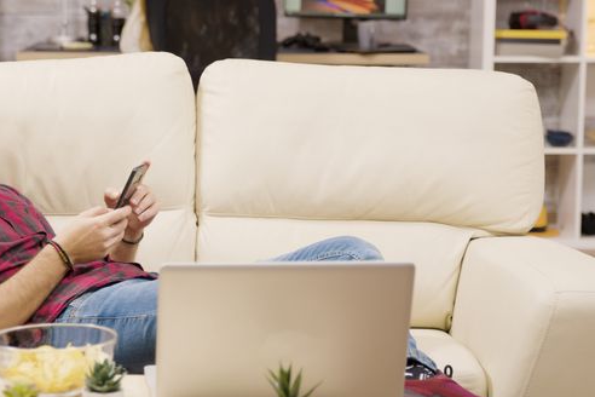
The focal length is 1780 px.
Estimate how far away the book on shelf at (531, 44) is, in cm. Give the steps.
Opposite edges: (495, 42), (567, 42)
True size ≈ 27.9 cm
Size in the image = 567 − 495 = 72 px
Distance from the camera = focal length × true size ÷ size in the image = 1780 × 27.9 ÷ 72 = 689.8 cm
